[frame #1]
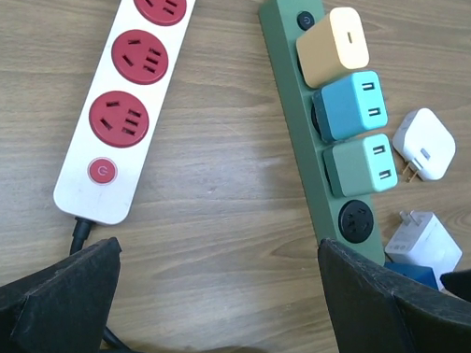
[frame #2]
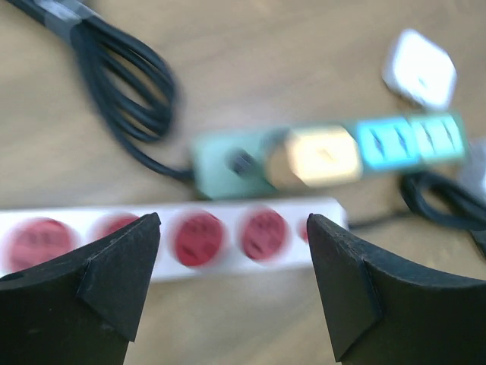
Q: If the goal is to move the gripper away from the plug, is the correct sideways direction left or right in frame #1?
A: left
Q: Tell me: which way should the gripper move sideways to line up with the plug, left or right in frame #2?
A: right
